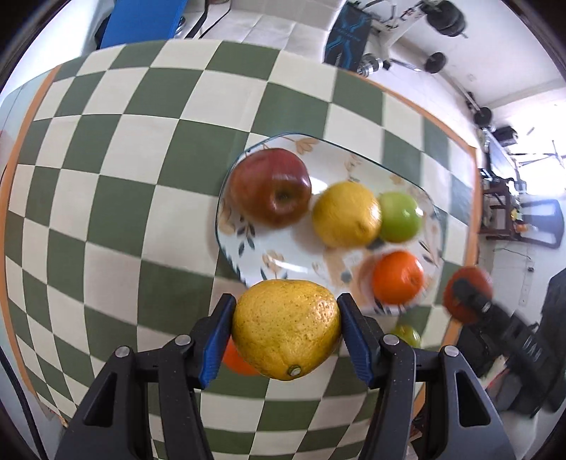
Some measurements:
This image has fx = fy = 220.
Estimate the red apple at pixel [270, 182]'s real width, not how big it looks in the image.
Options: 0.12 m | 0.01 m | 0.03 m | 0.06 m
0.06 m
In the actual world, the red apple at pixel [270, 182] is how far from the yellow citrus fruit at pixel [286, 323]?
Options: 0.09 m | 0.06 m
0.09 m
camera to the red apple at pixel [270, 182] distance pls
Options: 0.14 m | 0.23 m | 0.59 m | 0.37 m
0.14 m
